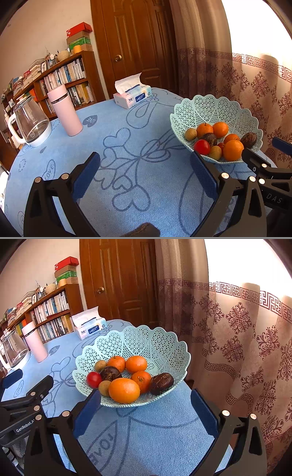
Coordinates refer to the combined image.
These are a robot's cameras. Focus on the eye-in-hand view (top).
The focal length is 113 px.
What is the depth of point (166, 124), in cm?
29.0
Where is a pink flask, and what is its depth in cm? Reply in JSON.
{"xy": [64, 111], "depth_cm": 26.9}
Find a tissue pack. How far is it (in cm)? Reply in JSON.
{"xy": [132, 95], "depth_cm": 38.6}
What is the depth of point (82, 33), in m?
0.694
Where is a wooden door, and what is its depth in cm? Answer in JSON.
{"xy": [135, 42], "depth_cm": 92.1}
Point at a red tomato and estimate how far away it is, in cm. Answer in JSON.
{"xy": [201, 147], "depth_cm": 16.1}
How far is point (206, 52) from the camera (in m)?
0.603
